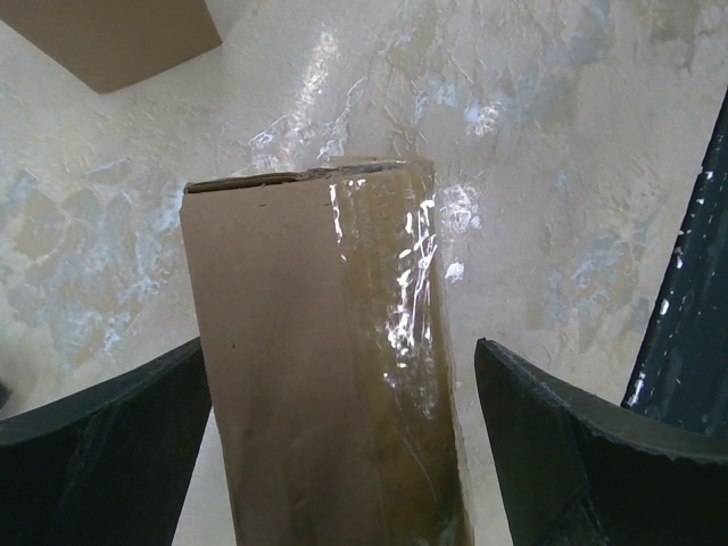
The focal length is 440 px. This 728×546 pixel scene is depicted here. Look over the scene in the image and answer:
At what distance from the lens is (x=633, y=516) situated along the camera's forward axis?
2.46 inches

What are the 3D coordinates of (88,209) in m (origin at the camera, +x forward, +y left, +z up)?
(0.200, 0.129, 0.030)

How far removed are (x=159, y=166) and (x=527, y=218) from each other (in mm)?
177

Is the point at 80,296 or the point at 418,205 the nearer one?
the point at 418,205

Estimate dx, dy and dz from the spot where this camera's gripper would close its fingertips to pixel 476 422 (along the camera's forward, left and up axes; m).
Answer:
(0.074, -0.061, -0.049)

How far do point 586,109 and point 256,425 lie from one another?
0.21m

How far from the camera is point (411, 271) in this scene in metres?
0.10

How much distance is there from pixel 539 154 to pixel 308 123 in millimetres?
114

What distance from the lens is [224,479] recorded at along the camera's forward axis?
21.2cm

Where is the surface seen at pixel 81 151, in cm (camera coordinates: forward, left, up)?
(19.9, 13.1, 5.6)

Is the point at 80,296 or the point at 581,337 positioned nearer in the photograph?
the point at 80,296

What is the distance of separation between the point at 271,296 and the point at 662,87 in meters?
0.23

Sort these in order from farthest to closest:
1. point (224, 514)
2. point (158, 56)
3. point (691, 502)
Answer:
point (224, 514) → point (158, 56) → point (691, 502)

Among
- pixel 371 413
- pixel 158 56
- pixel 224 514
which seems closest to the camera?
pixel 371 413

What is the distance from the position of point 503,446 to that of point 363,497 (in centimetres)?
4.2

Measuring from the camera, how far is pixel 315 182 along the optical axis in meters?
0.10

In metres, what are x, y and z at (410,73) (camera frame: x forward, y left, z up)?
(0.211, -0.019, 0.097)

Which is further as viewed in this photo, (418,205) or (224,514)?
(224,514)

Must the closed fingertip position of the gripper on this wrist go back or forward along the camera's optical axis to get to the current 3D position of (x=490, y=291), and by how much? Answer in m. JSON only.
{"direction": "forward", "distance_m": 0.072}

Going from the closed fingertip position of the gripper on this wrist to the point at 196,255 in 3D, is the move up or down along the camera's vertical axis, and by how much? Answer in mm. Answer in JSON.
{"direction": "up", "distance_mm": 29}

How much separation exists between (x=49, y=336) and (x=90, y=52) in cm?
12.4

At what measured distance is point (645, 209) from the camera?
0.23 meters

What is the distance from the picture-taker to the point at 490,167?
217mm

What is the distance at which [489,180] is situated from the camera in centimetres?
21.7

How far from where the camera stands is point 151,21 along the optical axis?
0.544 ft

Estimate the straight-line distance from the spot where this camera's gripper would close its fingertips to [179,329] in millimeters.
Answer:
100

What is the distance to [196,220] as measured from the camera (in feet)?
0.34
